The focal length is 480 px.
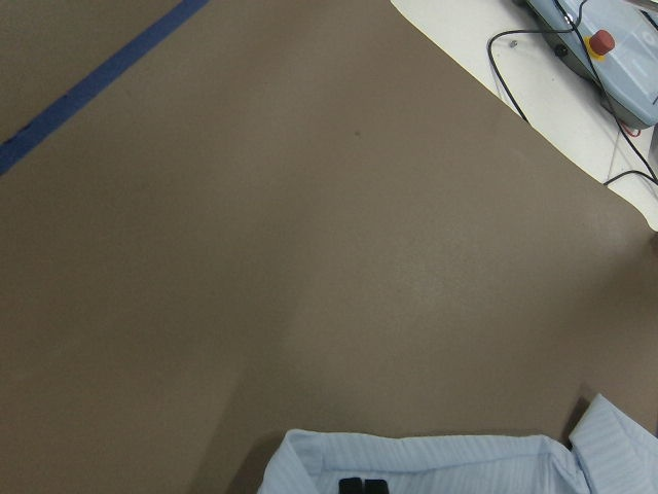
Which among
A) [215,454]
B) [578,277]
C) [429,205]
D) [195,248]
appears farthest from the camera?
[578,277]

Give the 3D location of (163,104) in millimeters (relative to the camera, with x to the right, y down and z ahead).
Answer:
(-85, -75, 246)

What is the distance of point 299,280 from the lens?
0.802 ft

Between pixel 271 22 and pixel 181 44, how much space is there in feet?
0.206

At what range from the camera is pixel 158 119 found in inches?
9.52

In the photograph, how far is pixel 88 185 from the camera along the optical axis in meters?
0.217

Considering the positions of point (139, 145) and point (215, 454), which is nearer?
point (215, 454)

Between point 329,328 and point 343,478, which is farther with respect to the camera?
point 329,328

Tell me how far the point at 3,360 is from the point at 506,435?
245 millimetres

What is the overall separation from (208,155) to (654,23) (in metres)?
0.755

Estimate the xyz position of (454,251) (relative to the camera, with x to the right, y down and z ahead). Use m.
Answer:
(0.077, 0.001, 0.294)

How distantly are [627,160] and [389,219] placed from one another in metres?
0.481

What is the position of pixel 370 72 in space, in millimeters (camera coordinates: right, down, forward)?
(27, -117, 316)

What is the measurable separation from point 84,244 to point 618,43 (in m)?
0.699

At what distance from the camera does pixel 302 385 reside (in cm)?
22.7

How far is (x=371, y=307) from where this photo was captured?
25.7 centimetres

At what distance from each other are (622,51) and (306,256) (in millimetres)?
606

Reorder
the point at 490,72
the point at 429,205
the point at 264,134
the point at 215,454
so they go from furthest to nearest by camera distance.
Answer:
the point at 490,72, the point at 429,205, the point at 264,134, the point at 215,454

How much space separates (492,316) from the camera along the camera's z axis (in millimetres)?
290

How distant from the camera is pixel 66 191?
212mm

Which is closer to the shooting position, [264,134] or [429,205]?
[264,134]

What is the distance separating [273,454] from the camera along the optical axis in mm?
210

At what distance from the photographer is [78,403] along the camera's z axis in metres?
0.187
